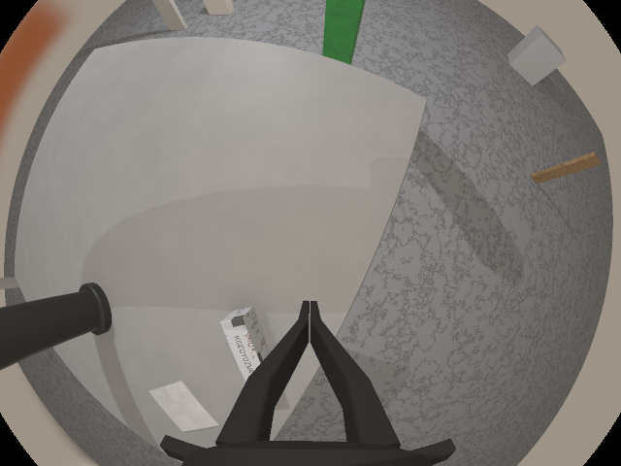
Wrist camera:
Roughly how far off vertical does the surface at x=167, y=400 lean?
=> 90 degrees.
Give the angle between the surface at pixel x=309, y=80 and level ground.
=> 0 degrees.
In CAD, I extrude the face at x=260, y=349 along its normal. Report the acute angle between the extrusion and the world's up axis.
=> 89 degrees.
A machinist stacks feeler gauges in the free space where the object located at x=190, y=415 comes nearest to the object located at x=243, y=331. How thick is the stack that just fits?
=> 12 centimetres.
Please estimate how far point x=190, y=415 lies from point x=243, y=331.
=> 23 centimetres.
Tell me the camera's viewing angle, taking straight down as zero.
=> 3 degrees.
